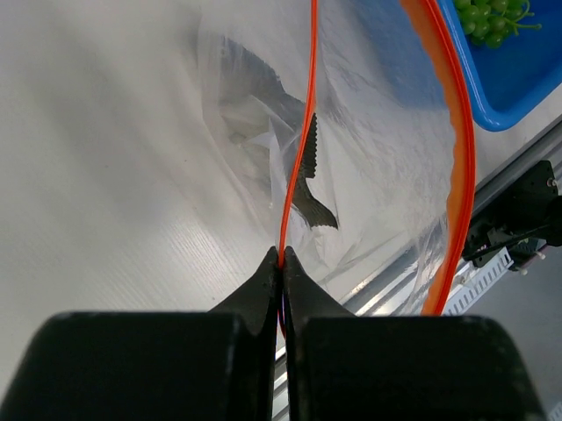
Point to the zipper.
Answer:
[306, 124]

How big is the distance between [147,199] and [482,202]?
43.8cm

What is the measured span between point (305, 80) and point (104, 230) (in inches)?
9.68

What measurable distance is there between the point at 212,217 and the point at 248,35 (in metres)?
0.18

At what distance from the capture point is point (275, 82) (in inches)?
13.96

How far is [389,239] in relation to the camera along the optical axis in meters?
0.44

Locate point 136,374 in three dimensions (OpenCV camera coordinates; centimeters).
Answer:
(-1.4, 1.6, 3.2)

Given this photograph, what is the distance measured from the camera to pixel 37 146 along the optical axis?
0.28 m

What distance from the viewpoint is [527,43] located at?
382mm

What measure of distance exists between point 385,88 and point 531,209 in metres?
0.27

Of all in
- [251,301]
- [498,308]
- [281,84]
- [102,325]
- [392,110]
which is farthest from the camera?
[498,308]

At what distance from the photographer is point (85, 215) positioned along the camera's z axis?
302 millimetres

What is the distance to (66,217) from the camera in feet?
0.97

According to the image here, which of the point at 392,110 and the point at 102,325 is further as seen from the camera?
the point at 392,110

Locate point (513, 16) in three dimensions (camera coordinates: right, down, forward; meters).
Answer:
(0.269, -0.220, 0.401)

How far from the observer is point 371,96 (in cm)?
39.7

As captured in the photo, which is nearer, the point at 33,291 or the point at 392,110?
the point at 33,291

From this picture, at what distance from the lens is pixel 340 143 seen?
0.39 m
